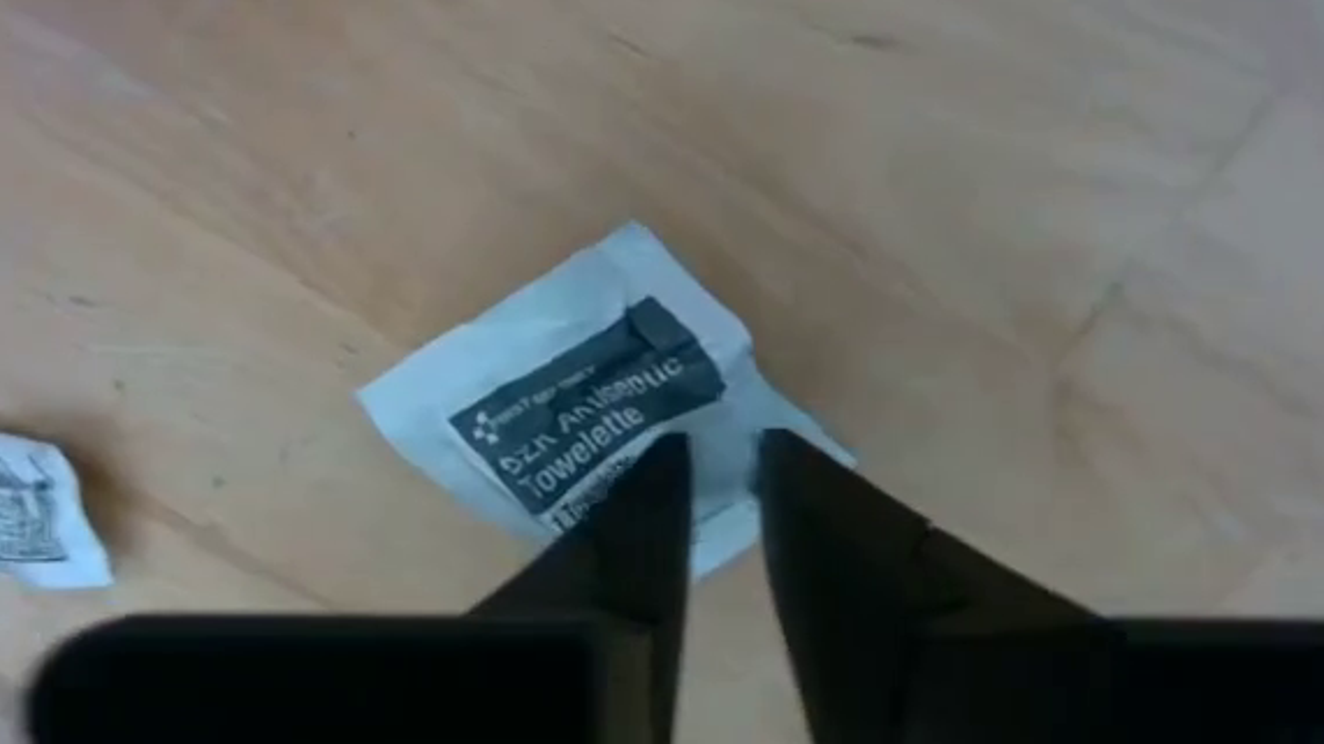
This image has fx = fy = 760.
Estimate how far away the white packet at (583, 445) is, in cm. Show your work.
Real size ≈ 4.6 cm
Edge pixels: (490, 520), (738, 322)
Apparent size = √((738 - 490)² + (520 - 322)²) = 317 px
Distance = focal length × real size / apparent size = 760 × 4.6 / 317 = 11.0 cm
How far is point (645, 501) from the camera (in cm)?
7.9
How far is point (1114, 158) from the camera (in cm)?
10.2
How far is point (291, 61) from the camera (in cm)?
10.9
